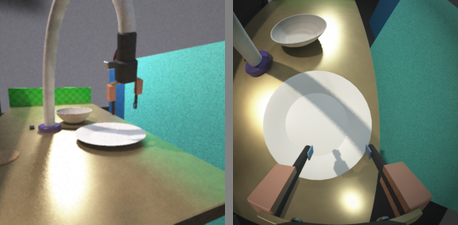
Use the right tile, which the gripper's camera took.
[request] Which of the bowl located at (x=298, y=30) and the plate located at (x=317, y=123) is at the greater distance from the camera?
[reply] bowl
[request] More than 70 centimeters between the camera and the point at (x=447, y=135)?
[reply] No.
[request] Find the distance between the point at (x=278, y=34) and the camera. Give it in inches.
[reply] 8.6
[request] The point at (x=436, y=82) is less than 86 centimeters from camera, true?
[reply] Yes.
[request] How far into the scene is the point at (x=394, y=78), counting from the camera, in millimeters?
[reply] 687
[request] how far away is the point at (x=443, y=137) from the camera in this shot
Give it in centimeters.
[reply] 31.3
